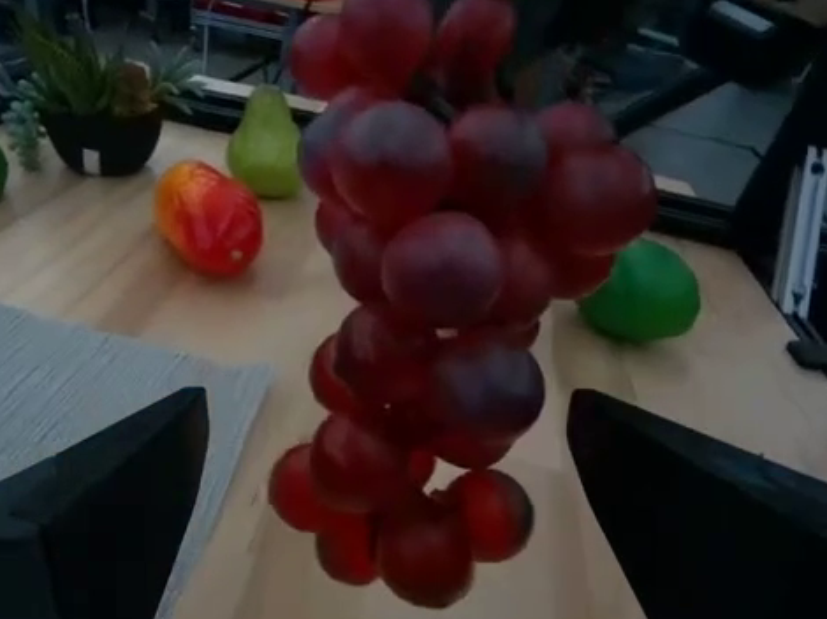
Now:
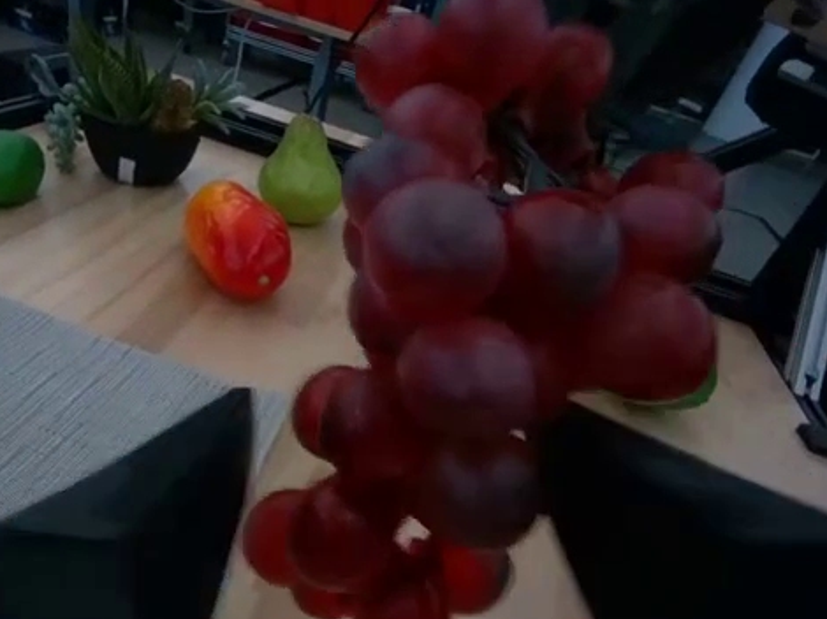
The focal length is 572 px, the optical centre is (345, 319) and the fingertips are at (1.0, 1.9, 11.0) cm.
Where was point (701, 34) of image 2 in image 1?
out of view
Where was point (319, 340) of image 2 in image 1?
[298, 309]
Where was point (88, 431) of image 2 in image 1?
[74, 418]
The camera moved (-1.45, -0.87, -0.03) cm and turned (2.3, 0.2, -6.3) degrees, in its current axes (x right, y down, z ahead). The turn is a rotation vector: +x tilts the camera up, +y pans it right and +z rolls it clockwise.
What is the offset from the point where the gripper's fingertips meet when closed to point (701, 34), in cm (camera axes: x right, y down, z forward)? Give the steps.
In image 1: out of view, so can't triangulate
Depth by eye: about 14.3 cm
Right of the camera: about 9.0 cm
Down from the camera: about -7.3 cm
From the fingertips = (right, down, depth) - fingertips = (9.0, -7.3, 14.3) - (1.0, 1.9, 11.0) = (8.0, -9.2, 3.3) cm
Between the fingers? no
